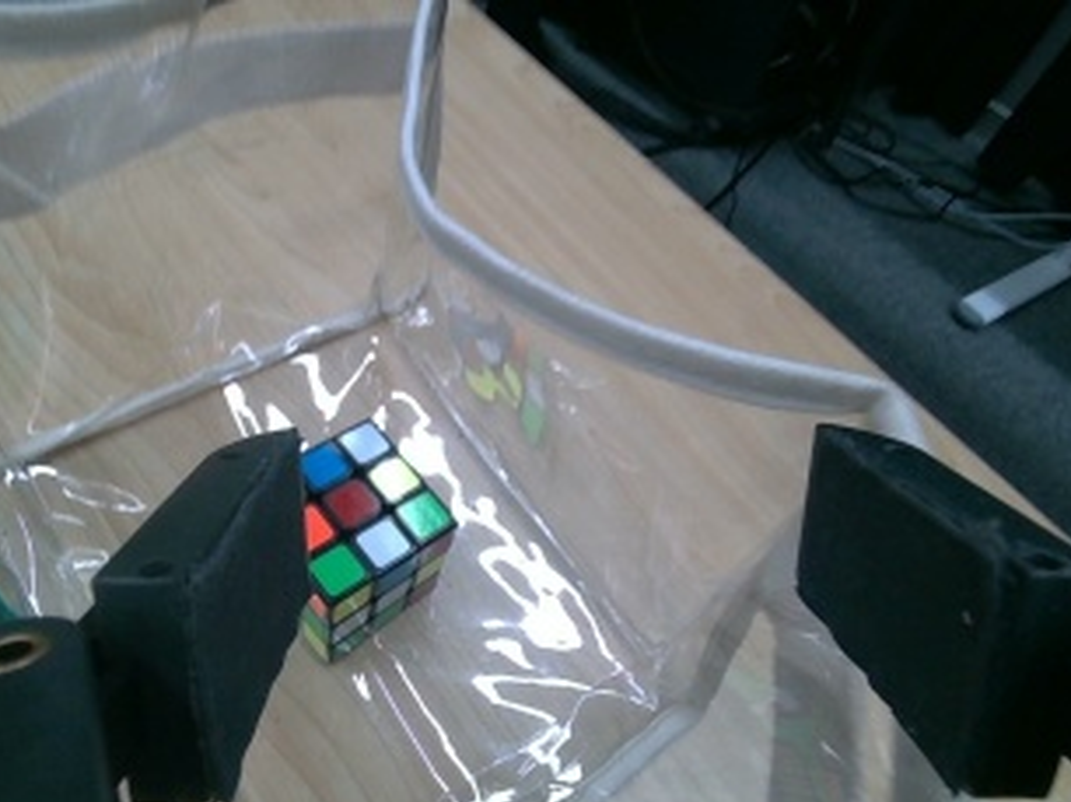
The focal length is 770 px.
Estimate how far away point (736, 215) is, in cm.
158.3
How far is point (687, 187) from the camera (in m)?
1.608
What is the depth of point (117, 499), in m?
0.313
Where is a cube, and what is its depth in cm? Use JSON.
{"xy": [379, 520], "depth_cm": 26.5}
